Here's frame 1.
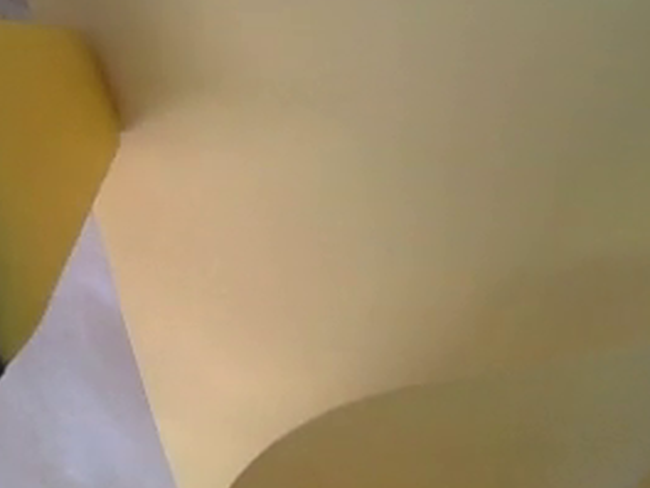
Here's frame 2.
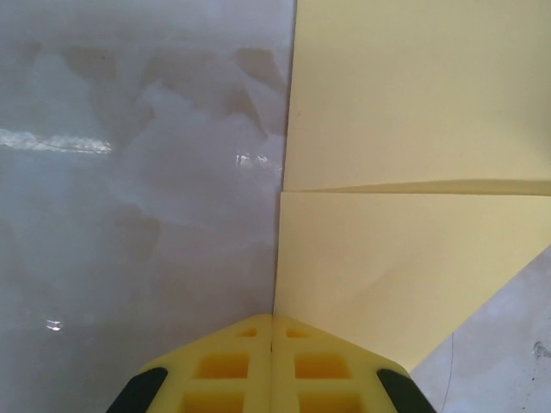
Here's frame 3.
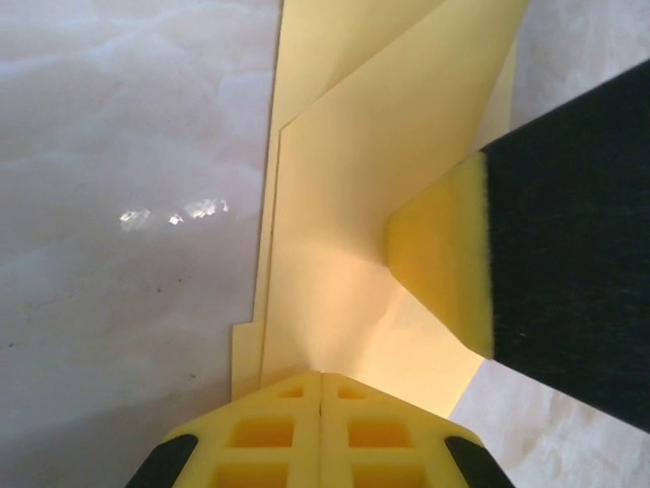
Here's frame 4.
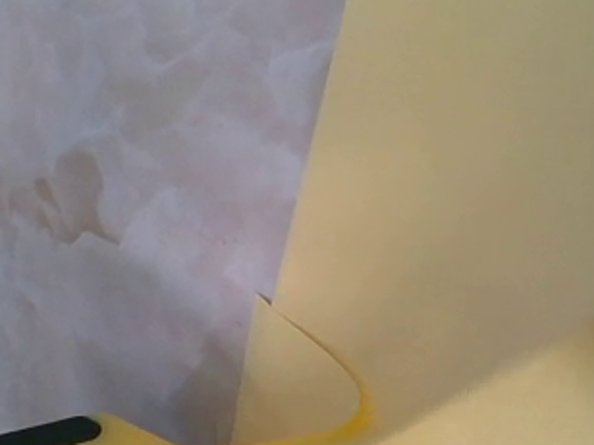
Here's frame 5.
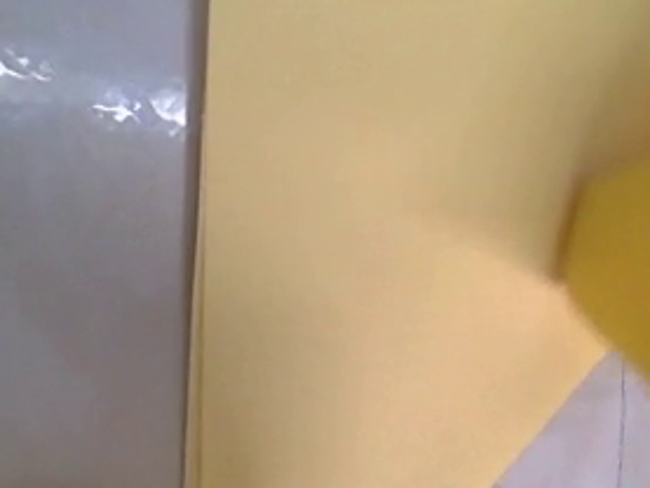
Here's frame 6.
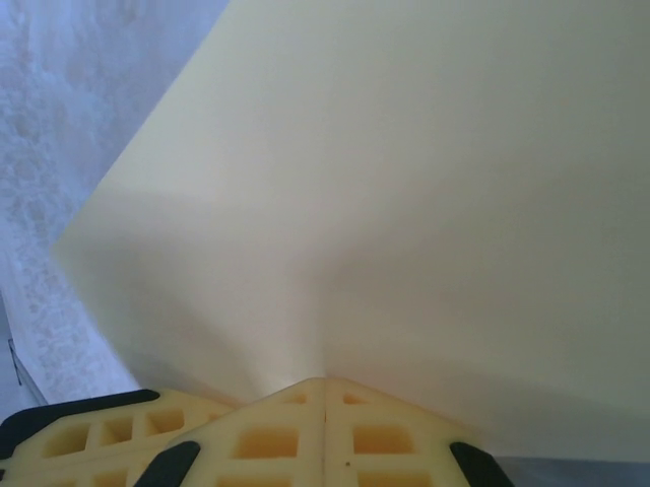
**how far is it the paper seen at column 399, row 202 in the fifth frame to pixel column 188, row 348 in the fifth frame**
0.025 m

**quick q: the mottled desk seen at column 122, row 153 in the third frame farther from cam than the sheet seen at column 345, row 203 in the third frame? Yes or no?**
no

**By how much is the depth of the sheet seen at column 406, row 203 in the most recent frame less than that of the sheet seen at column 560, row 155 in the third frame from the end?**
0.029 m

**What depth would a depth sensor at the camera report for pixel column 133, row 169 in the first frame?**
0.117 m

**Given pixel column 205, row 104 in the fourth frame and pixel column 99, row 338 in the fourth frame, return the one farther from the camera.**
pixel column 99, row 338 in the fourth frame

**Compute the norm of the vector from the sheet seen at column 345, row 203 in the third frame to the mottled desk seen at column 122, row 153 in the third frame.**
0.051 m

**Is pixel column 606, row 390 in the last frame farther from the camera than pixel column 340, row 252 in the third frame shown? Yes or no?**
no

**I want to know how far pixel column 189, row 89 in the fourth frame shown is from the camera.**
0.166 m

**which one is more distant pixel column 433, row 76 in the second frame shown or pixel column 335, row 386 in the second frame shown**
pixel column 433, row 76 in the second frame shown

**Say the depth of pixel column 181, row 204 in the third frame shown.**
0.076 m

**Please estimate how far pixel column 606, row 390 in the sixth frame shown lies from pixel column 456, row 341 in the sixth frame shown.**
0.026 m

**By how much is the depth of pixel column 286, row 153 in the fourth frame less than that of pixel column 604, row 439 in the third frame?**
0.059 m

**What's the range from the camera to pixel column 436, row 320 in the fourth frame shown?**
0.132 m

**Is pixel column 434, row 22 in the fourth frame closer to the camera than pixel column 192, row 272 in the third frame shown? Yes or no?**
no

